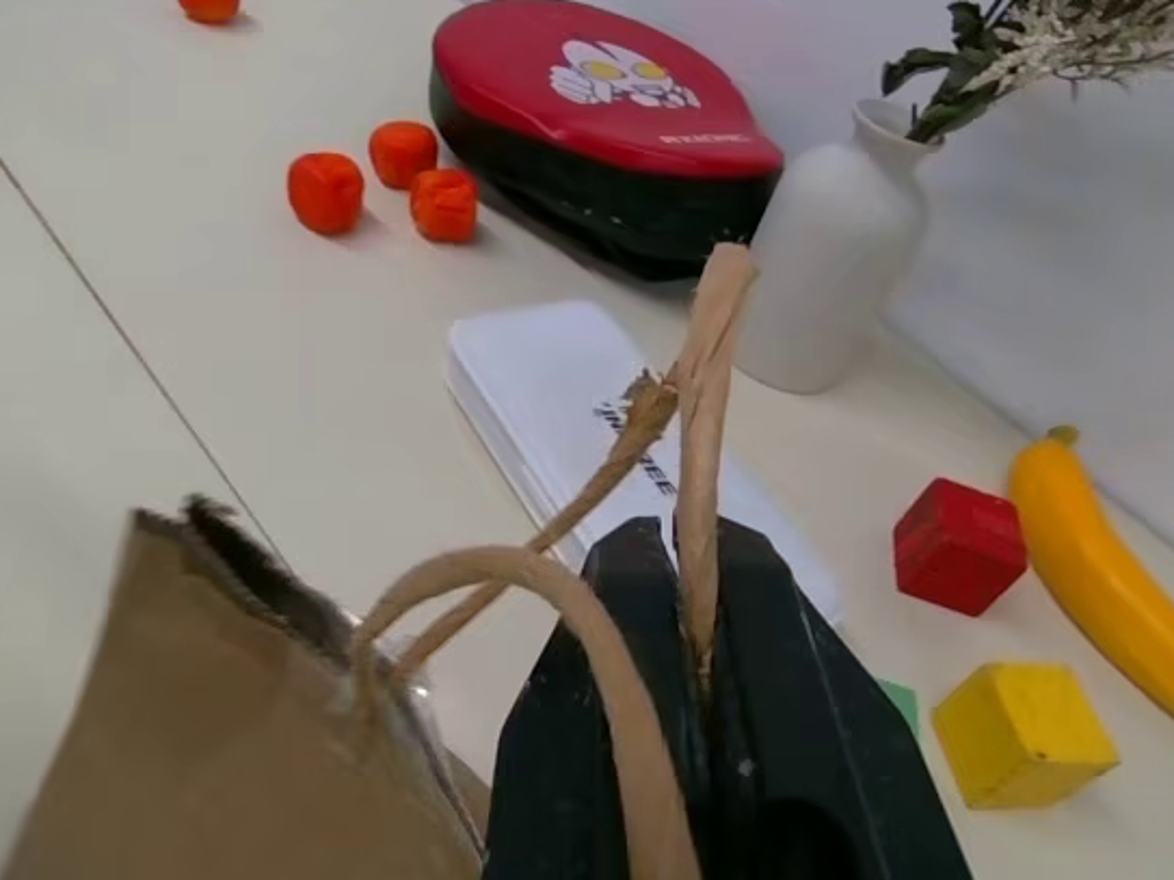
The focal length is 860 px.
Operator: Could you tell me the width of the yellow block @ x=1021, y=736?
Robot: approximately 5.6 cm
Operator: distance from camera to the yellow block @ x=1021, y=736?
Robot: approximately 30.6 cm
